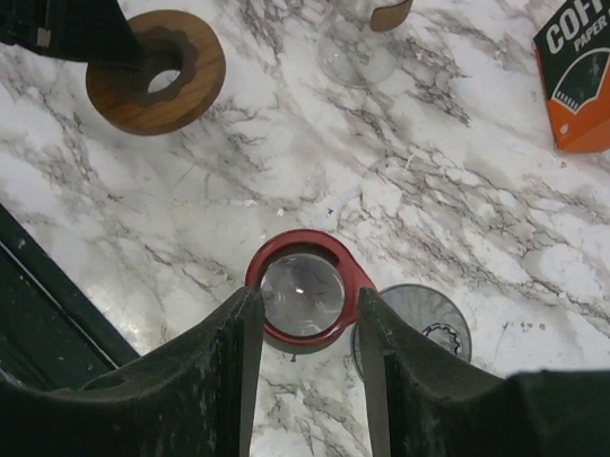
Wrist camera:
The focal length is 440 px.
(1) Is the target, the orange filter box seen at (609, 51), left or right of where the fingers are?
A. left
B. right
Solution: B
